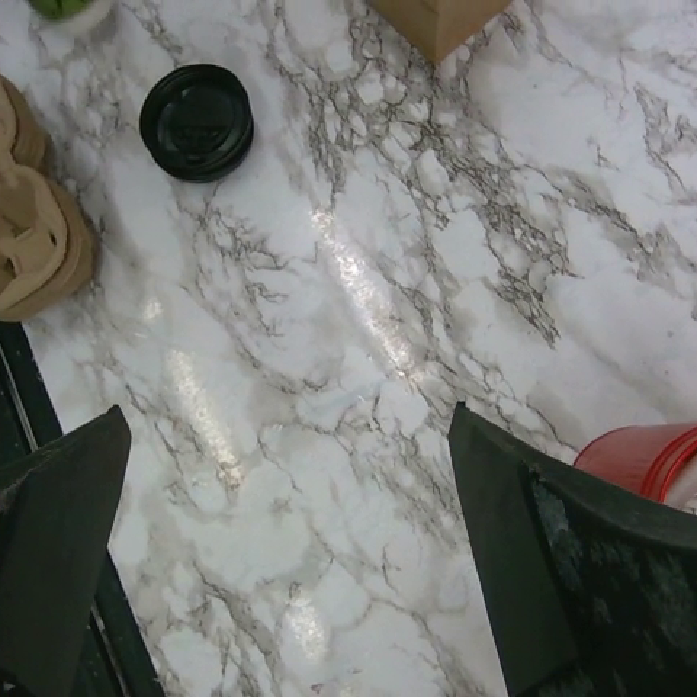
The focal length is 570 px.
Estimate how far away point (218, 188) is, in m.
0.49
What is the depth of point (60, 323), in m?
0.49
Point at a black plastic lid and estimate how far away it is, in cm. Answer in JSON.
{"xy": [195, 122], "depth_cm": 46.9}
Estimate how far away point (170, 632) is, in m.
0.43
